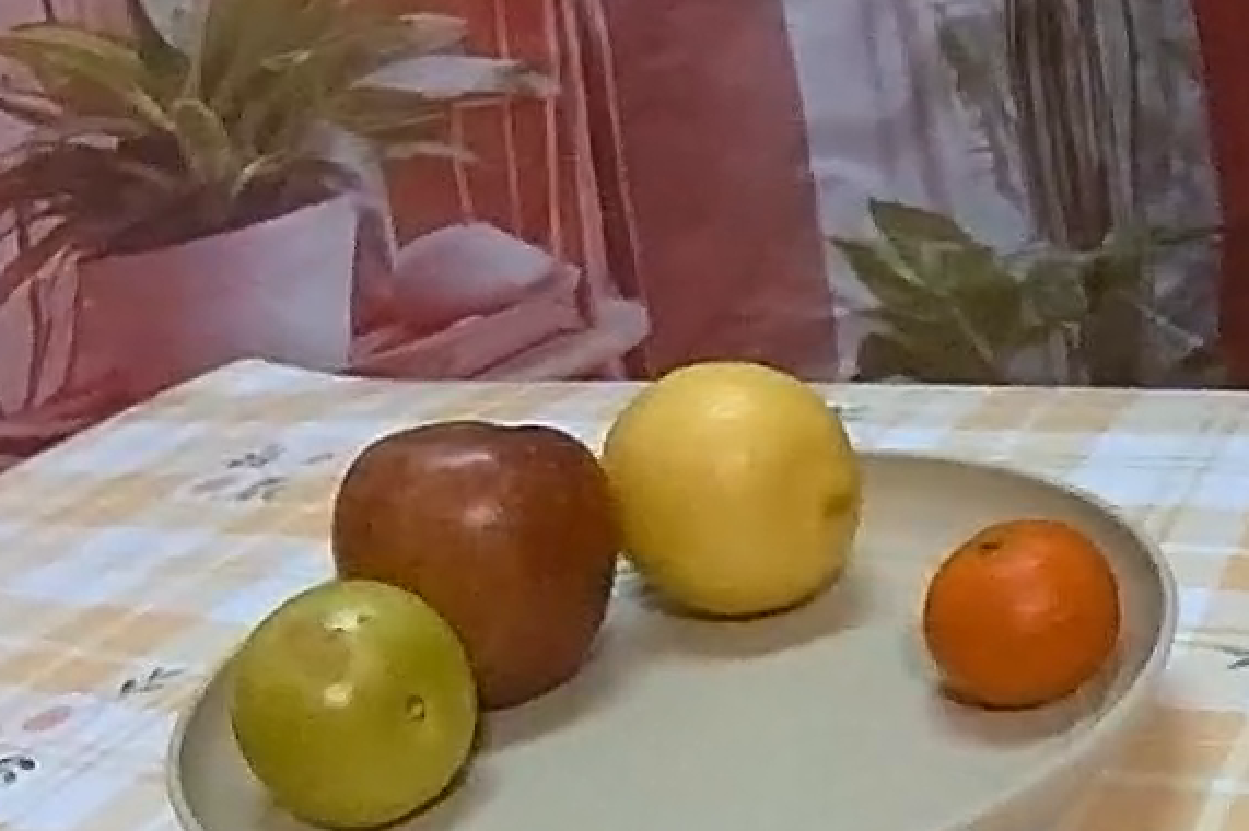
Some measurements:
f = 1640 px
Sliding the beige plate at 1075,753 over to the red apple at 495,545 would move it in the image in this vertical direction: up.
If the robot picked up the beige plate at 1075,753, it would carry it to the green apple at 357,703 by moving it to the left in the frame.
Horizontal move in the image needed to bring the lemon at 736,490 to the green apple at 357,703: left.
